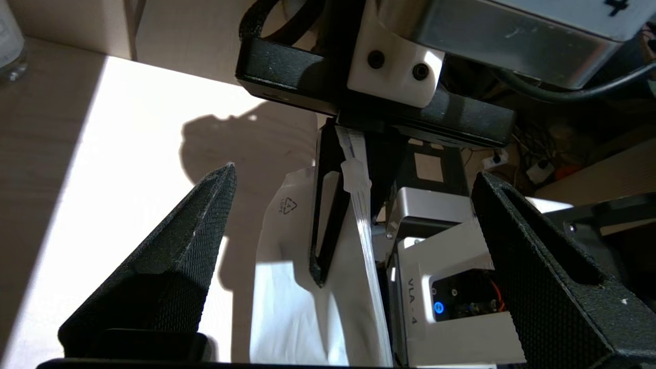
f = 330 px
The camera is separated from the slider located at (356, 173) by 134 millimeters.
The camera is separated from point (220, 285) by 252 millimeters.
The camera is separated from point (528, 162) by 1746 millimeters.
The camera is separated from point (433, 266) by 433 millimeters.
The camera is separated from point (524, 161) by 1738 millimeters.
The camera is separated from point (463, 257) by 384 millimeters.
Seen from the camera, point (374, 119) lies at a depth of 141 millimeters.
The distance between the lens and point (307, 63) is 131 millimeters.
